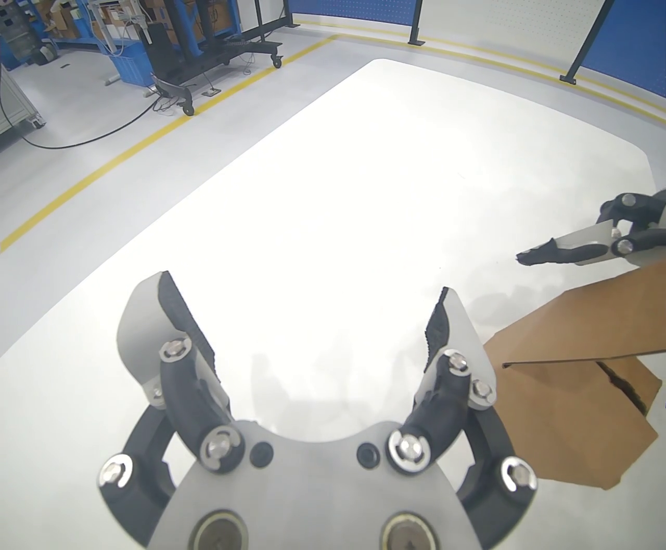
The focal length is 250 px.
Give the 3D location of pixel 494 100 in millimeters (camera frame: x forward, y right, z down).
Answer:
(467, 349, -356)

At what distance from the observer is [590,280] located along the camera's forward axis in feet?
0.846

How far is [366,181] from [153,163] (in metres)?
1.653

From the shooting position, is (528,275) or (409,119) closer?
(528,275)

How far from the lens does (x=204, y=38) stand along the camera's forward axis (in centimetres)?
213.5

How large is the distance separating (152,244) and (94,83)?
356.4cm

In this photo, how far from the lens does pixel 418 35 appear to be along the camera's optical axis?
233.3cm

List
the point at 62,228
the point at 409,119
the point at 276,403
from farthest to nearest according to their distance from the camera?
1. the point at 62,228
2. the point at 409,119
3. the point at 276,403

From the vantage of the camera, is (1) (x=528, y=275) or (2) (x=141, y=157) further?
(2) (x=141, y=157)

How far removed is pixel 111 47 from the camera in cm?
217.6

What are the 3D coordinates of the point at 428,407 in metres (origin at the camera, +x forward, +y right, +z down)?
(0.062, 0.028, 0.032)

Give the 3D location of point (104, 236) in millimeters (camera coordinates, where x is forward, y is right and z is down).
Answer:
(1166, -1040, -211)

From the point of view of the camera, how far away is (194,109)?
1.802m

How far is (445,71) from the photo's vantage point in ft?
6.577

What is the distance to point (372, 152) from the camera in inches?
14.41

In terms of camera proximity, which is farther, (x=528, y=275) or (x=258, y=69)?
(x=258, y=69)

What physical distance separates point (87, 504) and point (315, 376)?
0.188 metres

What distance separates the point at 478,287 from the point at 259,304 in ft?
0.727

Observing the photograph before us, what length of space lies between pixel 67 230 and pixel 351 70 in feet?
7.721

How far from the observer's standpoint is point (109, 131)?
1.716 m

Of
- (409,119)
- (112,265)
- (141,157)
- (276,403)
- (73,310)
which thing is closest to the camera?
(276,403)

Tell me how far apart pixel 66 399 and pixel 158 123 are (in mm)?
2187

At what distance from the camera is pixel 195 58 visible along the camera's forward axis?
6.229ft
